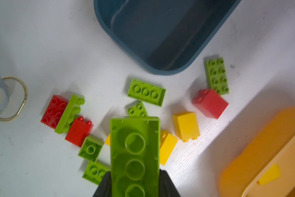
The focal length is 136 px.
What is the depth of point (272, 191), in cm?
26.0
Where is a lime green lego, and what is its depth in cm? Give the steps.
Pixel: (134, 159)
Edges: (110, 169), (159, 170)
Apparent size = sqrt((159 - 110)^2 + (170 - 169)^2) = 49 px
True size ≈ 3.2 cm
Depth = focal length * true size / apparent size = 136 * 3.2 / 49 = 8.9 cm
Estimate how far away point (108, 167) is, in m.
0.244
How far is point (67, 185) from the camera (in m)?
0.246
